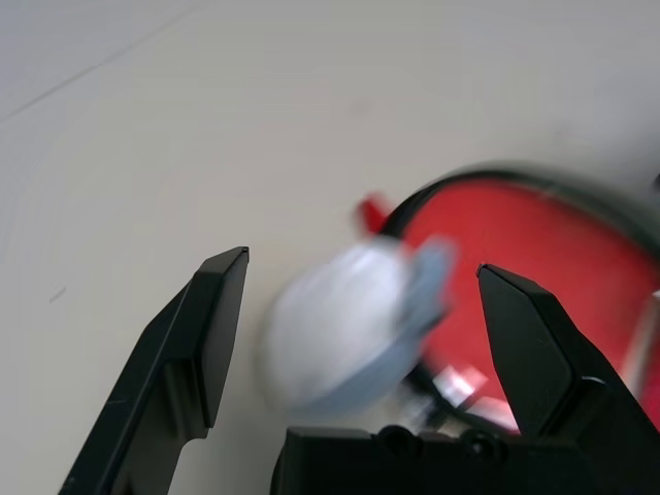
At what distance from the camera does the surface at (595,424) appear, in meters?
0.079
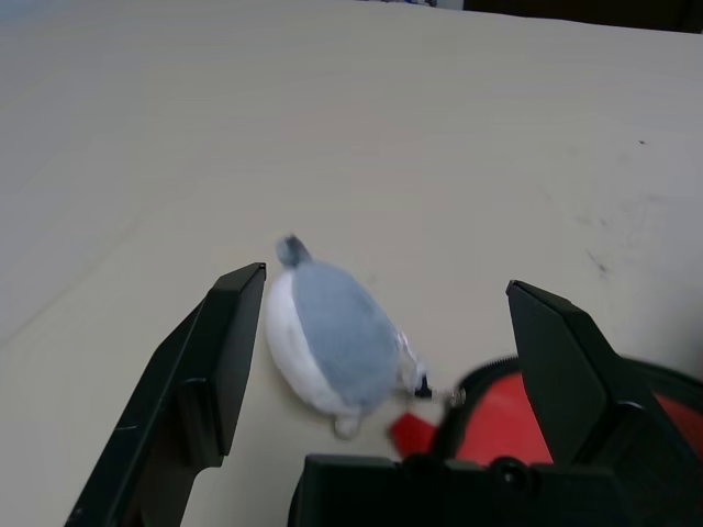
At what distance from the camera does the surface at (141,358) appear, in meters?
0.292
